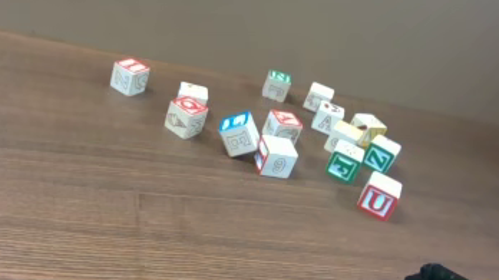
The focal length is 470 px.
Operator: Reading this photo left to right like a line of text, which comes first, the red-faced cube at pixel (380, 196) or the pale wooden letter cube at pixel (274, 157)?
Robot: The pale wooden letter cube
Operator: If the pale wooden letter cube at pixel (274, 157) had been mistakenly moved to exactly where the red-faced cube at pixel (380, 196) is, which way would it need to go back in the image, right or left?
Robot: Left
